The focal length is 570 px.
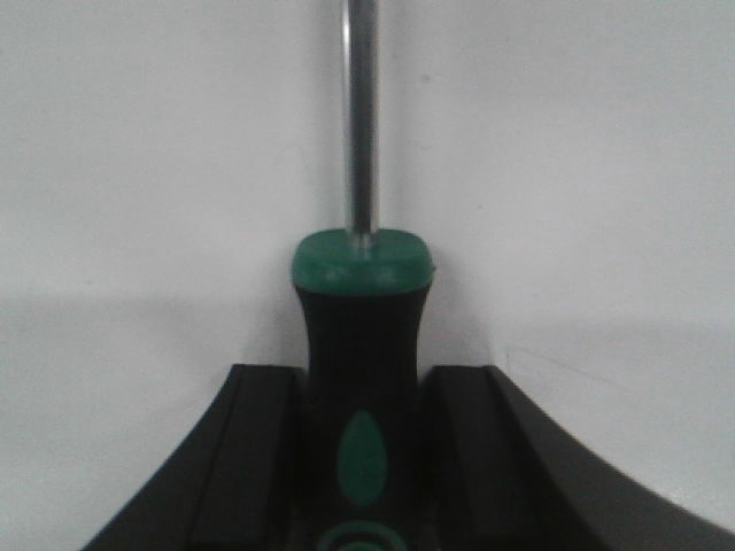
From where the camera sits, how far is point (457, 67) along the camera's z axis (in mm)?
101

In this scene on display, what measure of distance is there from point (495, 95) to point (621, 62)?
0.075ft

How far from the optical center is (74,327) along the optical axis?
0.116 meters

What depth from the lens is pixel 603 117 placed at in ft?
0.344

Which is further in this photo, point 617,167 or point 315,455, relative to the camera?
point 617,167

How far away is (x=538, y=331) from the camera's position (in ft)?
0.385

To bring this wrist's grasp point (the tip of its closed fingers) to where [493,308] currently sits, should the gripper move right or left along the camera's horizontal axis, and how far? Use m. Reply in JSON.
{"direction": "right", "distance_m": 0.026}

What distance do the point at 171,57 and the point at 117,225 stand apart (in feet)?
0.109

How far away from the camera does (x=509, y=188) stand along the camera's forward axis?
108 mm

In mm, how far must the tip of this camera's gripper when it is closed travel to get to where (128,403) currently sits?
52

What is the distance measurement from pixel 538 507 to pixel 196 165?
80mm

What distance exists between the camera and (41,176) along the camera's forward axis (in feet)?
0.351

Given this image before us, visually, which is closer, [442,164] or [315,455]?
[315,455]

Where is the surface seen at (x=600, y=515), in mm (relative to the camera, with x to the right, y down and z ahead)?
(25, 28, 62)

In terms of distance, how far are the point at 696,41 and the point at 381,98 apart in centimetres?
5.6

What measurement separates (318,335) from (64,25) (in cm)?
6.9

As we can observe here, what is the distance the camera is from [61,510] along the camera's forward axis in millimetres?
129

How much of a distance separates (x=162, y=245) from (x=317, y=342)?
0.131 ft

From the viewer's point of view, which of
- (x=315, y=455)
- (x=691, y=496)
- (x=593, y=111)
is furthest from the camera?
(x=691, y=496)

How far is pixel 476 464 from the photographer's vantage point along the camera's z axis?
8.7 centimetres

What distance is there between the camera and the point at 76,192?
107mm

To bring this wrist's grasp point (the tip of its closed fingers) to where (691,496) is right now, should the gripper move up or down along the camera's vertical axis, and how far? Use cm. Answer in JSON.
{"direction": "down", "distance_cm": 2.3}

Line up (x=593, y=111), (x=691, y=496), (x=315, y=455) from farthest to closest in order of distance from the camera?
(x=691, y=496), (x=593, y=111), (x=315, y=455)

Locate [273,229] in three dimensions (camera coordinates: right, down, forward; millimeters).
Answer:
(-18, -5, 112)

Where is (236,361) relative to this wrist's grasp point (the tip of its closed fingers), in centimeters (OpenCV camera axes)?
(-2.8, -0.8, 0.1)

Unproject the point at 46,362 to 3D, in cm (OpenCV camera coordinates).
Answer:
(-6.5, 2.2, 11.7)
